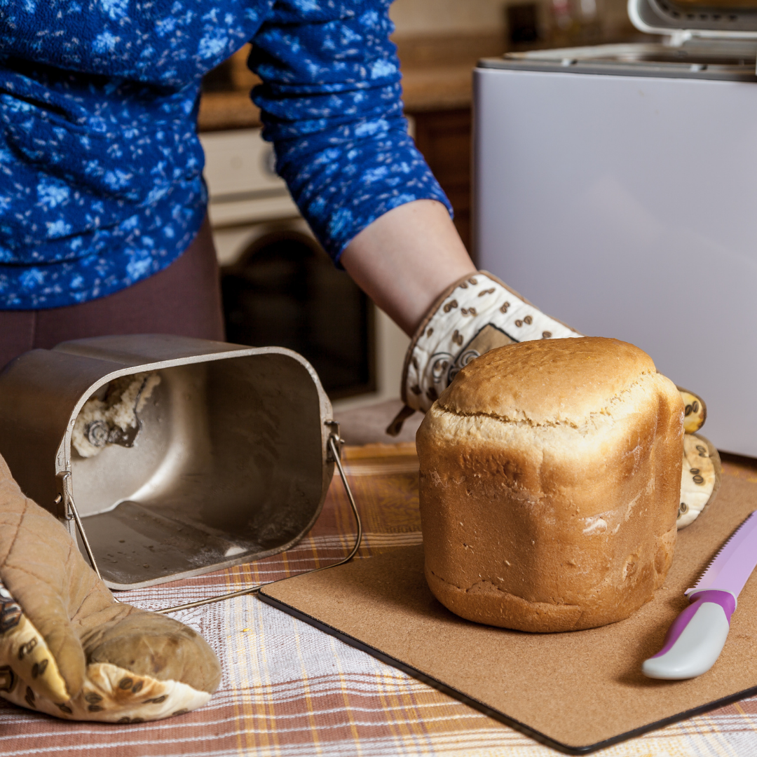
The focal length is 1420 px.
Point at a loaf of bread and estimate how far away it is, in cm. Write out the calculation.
Pixel: (550, 485)
Edge pixels: (502, 626), (603, 340)
Span in the image = √((603 − 502)² + (626 − 340)²) = 303 px
Actual span ≈ 16.6 cm
Depth = focal length × actual span ÷ span in the image = 1420 × 16.6 ÷ 303 = 77.8 cm
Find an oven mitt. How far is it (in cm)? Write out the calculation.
Pixel: (509, 323)
Edge pixels: (425, 319), (718, 466)
Span in the image = √((718 − 425)² + (466 − 319)²) = 328 px
Actual span ≈ 22.0 cm
Depth = focal length × actual span ÷ span in the image = 1420 × 22.0 ÷ 328 = 95.2 cm
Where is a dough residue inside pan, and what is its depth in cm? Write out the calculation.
Pixel: (113, 412)
Edge pixels: (74, 448), (157, 373)
Span in the image = √((157 − 74)² + (448 − 373)²) = 112 px
Actual span ≈ 7.7 cm
Depth = focal length × actual span ÷ span in the image = 1420 × 7.7 ÷ 112 = 97.6 cm
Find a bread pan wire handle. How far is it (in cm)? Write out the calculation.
Pixel: (359, 537)
Edge pixels: (161, 612), (350, 490)
Span in the image = √((350 − 161)² + (612 − 490)²) = 225 px
Actual span ≈ 14.3 cm
Depth = focal length × actual span ÷ span in the image = 1420 × 14.3 ÷ 225 = 90.2 cm
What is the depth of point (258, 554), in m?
0.891
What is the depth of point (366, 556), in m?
0.885
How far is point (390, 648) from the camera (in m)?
0.769
